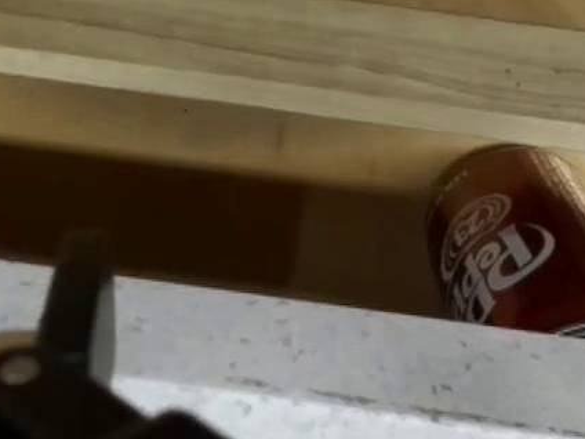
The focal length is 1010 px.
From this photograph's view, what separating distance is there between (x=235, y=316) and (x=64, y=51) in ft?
0.218

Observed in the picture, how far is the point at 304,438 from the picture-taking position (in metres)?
0.198

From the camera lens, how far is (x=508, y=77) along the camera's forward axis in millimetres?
210

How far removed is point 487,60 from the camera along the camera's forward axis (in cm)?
20.8

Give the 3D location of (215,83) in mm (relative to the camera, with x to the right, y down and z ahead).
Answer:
(-16, -29, 210)

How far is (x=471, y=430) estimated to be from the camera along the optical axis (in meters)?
0.198

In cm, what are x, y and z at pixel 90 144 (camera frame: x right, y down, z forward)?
(-6.8, -2.5, 33.4)

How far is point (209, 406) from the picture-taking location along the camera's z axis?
0.638 feet

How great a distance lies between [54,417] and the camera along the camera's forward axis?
10.7 centimetres

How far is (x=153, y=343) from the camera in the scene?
202 millimetres

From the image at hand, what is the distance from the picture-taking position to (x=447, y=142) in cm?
33.7

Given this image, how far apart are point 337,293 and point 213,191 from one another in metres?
0.058

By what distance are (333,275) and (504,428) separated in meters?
0.161

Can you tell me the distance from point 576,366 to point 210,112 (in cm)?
15.4

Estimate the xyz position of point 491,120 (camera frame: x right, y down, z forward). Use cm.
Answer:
(4.1, -2.1, 21.5)

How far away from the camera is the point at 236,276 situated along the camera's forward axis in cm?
35.6
